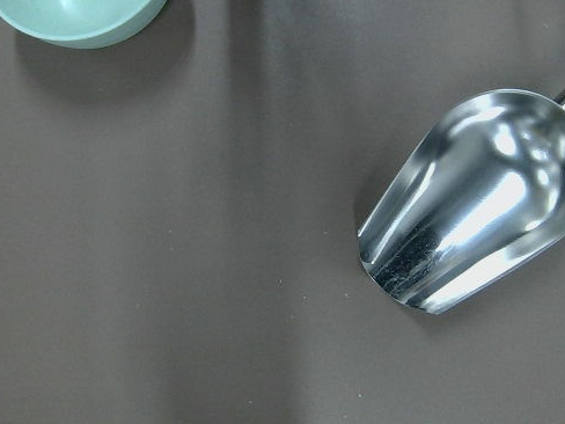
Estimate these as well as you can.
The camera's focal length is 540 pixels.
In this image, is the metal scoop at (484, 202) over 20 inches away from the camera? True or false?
false
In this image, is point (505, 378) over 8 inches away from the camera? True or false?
true
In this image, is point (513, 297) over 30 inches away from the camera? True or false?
false
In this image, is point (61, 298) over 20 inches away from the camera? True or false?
false
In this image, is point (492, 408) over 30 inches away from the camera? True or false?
false
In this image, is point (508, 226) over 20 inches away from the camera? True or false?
false
